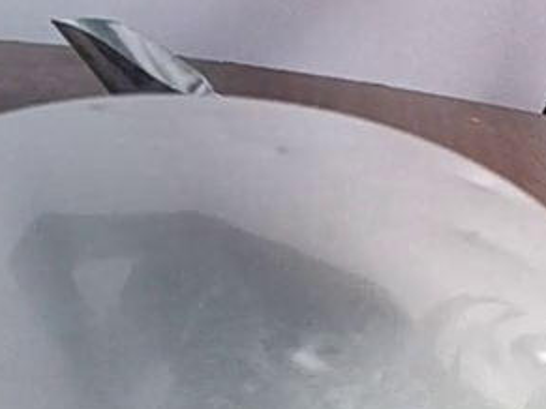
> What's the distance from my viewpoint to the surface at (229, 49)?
633 millimeters
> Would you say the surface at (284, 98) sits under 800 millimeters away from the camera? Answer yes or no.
Yes
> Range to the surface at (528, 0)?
570 millimeters
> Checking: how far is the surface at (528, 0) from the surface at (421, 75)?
134 millimeters
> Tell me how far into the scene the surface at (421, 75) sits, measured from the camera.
617 millimeters
